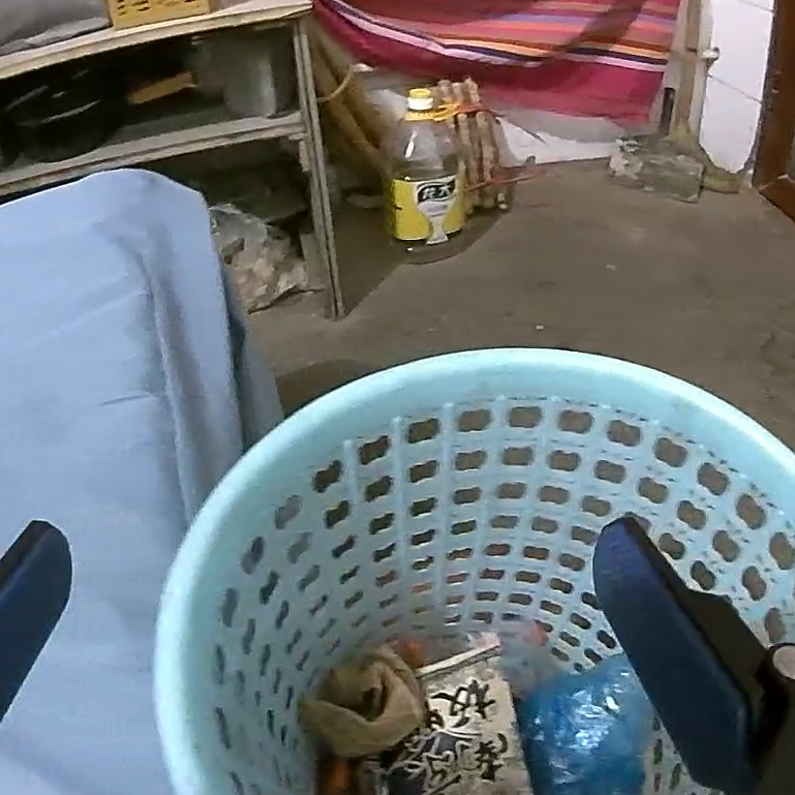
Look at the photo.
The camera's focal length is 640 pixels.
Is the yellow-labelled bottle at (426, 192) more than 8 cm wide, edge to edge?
Yes.

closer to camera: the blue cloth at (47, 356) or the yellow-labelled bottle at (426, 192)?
The blue cloth.

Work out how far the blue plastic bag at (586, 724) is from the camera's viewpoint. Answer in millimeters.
243 mm.

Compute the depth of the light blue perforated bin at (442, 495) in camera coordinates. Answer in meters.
0.296 m.

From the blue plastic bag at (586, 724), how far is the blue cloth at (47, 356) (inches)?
13.2 in.

